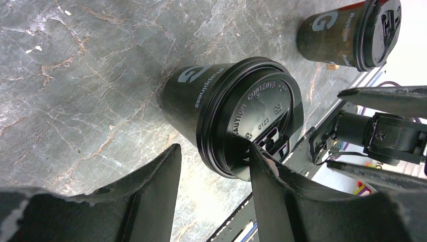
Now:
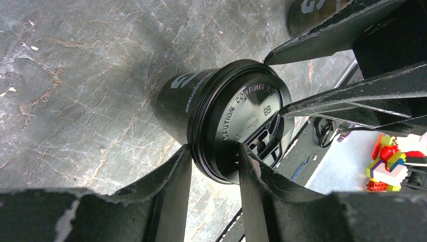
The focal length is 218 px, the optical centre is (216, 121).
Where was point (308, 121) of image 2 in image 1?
[304, 136]
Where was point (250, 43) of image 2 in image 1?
[262, 50]
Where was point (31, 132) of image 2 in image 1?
[47, 95]
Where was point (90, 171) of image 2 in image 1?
[95, 145]
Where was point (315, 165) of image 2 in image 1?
hidden
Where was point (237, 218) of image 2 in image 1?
[228, 223]
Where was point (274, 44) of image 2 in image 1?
[283, 55]
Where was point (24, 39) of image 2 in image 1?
[60, 2]
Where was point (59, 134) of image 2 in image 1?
[73, 102]
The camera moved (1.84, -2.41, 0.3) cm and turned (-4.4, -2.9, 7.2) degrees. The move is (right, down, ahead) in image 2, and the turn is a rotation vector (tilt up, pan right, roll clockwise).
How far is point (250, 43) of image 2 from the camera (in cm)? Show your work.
In image 1: (262, 50)
Lens distortion: small
Without the rotation = (262, 50) rotated by (4.4, 2.9, -7.2) degrees = (264, 24)
Parallax in y = 24 - 43 = -19 px
Pixels from centre = 24 - 121 = -97 px
Depth = (focal length × move down - pixels from centre × move ahead) / parallax = (218 × (-2.41) - (-97) × 0.3) / (-19) = (-525.38 - (-29.1)) / (-19) = -496.28 / (-19) = 26.1 cm
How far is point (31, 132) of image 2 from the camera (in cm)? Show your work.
In image 1: (47, 95)
Lens distortion: small
Without the rotation = (47, 95) rotated by (4.4, 2.9, -7.2) degrees = (60, 99)
Parallax in y = 99 - 132 = -33 px
Pixels from centre = 99 - 121 = -22 px
Depth = (focal length × move down - pixels from centre × move ahead) / parallax = (218 × (-2.41) - (-22) × 0.3) / (-33) = (-525.38 - (-6.6)) / (-33) = -518.78 / (-33) = 15.7 cm
